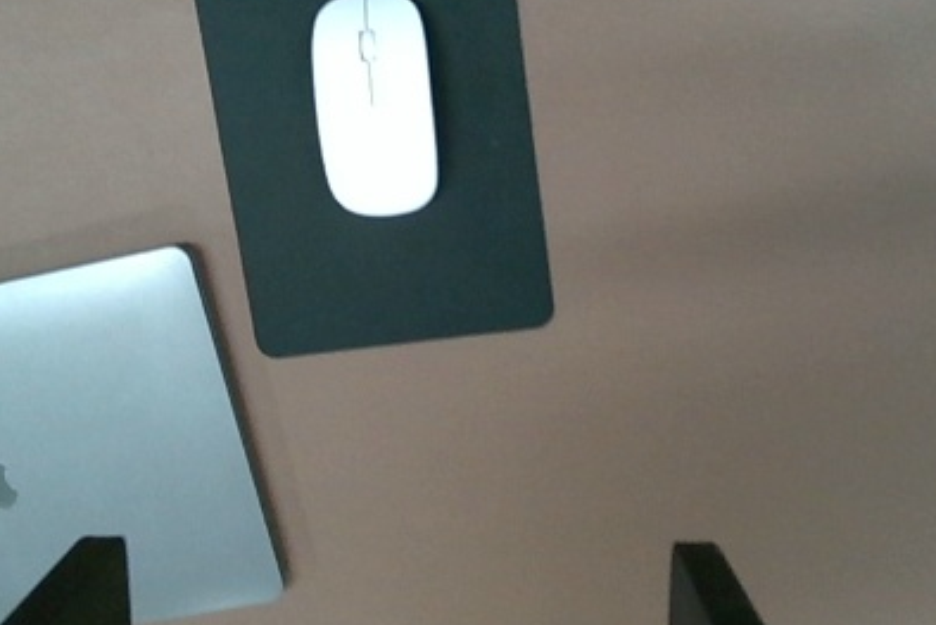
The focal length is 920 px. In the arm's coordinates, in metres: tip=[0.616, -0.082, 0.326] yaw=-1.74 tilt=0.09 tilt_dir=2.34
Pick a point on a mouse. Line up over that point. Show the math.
Mouse: at (371, 81)
Where the gripper would land: (468, 258)
Gap right in the image ≈ -0.045 m
Gap up in the image ≈ 0.094 m
Image right, in the arm's axes = (cos(yaw), sin(yaw)) = (cos(-1.74), sin(-1.74)) = (-0.168, -0.986)
Image up, in the arm's axes = (-sin(yaw), cos(yaw)) = (0.986, -0.168)
Move = gap right × image right + gap up × image up = -0.045 × (-0.168, -0.986) + 0.094 × (0.986, -0.168) = (0.100, 0.029) m
New position = tip + move = (0.616, -0.082) + (0.100, 0.029) = (0.716, -0.053) m
Distance to move = √(0.100² + 0.029²) = 0.104 m
Already lined up (within 0.02 m)? 0.104 ≥ 0.02, so no
